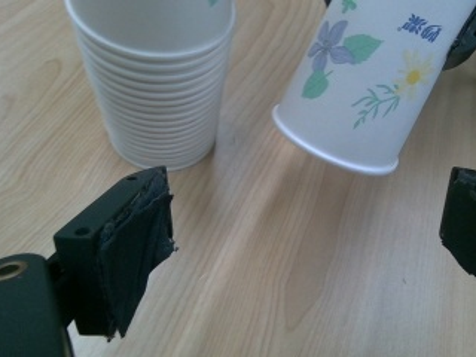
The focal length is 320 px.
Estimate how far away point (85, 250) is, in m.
0.060
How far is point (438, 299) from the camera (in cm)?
21.4
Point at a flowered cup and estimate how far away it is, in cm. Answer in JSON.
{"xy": [347, 112], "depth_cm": 12.9}
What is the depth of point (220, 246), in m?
0.196
